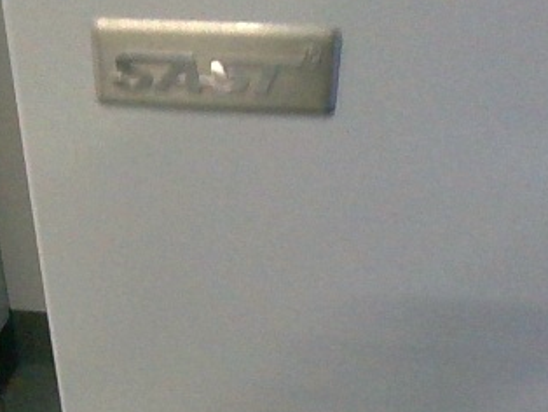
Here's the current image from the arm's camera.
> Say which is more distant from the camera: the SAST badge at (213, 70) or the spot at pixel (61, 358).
the spot at pixel (61, 358)
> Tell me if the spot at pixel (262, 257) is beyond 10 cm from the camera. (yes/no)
yes
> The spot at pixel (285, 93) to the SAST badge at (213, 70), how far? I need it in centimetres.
2.3 cm
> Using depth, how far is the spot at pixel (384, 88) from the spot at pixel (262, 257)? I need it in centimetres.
6.9 cm
